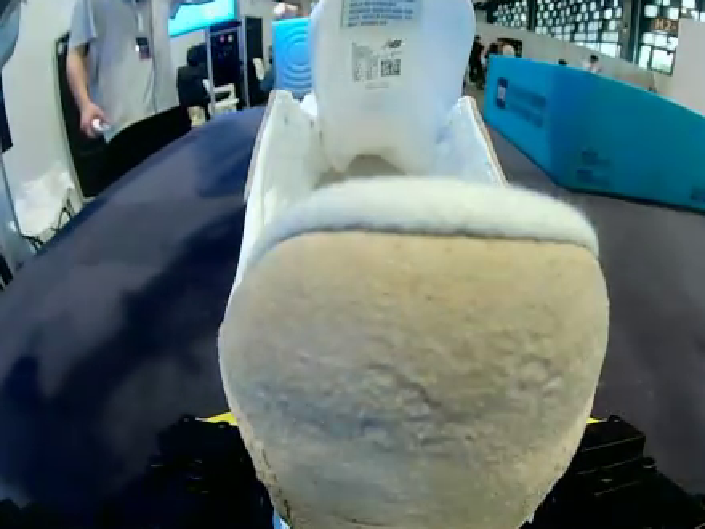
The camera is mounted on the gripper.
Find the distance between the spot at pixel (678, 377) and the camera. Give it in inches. I'd say 4.5 in.
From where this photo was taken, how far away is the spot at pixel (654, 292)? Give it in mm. 173 mm, roughly.
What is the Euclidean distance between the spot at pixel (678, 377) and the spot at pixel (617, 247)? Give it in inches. It comes to 5.5 in.
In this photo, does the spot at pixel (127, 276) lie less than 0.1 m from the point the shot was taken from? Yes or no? no
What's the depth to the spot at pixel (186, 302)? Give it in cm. Estimated at 20.0 cm.
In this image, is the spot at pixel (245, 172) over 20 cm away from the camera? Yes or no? yes
